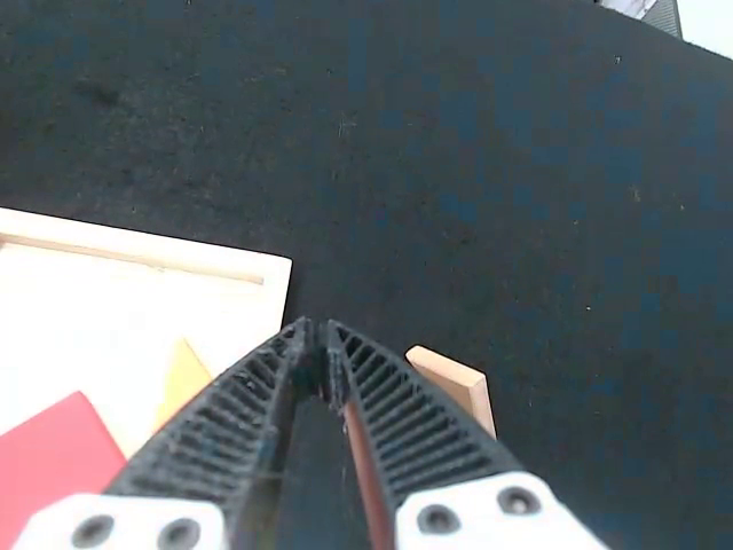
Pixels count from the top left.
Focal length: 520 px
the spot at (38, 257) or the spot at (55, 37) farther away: the spot at (55, 37)
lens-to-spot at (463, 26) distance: 32.9 centimeters
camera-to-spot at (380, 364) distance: 11.4 centimeters
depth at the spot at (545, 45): 33.8 centimeters
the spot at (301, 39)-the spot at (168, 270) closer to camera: the spot at (168, 270)
